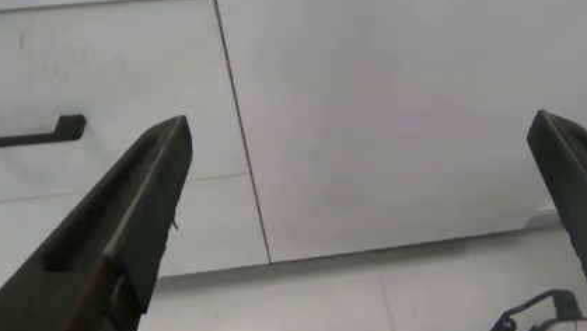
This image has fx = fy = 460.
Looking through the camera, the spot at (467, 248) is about 31.3 inches away.
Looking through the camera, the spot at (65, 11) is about 13.1 inches away.
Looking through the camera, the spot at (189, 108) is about 16.5 inches away.
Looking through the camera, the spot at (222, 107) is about 16.6 inches away.
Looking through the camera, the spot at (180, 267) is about 26.2 inches away.
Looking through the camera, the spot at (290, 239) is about 25.1 inches away.
